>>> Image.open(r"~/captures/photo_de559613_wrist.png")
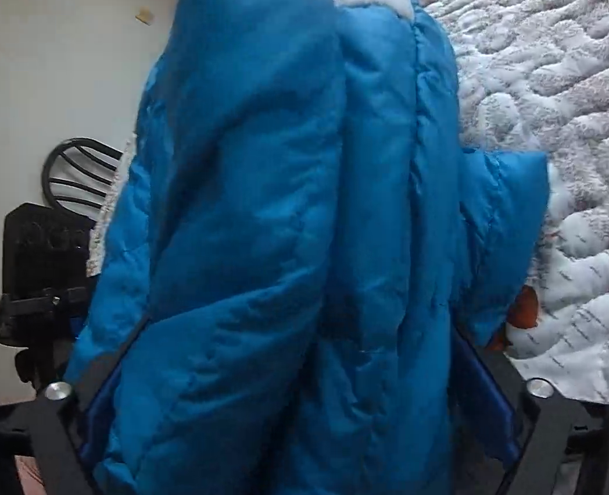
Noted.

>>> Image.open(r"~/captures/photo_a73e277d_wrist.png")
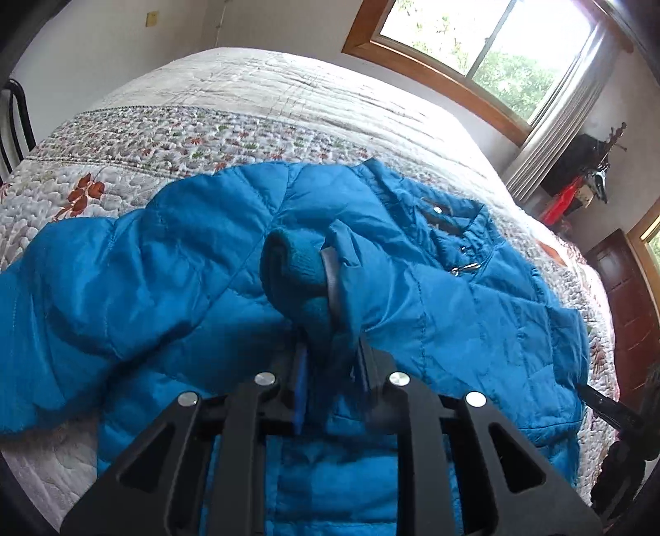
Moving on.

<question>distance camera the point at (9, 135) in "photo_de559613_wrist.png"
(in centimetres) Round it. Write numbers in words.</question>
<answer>One hundred one centimetres.</answer>
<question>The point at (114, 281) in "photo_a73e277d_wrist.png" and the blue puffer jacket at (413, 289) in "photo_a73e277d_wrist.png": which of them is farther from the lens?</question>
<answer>The blue puffer jacket at (413, 289) in "photo_a73e277d_wrist.png".</answer>
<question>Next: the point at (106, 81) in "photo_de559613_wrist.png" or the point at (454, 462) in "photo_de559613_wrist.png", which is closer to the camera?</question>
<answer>The point at (454, 462) in "photo_de559613_wrist.png".</answer>
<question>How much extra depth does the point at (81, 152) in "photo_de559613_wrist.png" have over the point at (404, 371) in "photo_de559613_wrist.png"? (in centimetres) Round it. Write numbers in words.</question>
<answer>One hundred thirteen centimetres.</answer>
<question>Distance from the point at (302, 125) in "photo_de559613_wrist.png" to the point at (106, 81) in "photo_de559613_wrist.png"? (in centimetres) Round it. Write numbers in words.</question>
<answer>One hundred seventy-one centimetres.</answer>
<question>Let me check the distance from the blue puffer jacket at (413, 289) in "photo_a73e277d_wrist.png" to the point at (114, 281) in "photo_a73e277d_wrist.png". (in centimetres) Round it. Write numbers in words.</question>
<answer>Nineteen centimetres.</answer>
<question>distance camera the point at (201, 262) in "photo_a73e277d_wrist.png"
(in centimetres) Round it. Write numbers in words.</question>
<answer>Fifteen centimetres.</answer>
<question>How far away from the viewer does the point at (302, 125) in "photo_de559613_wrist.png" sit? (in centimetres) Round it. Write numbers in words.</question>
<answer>Seven centimetres.</answer>
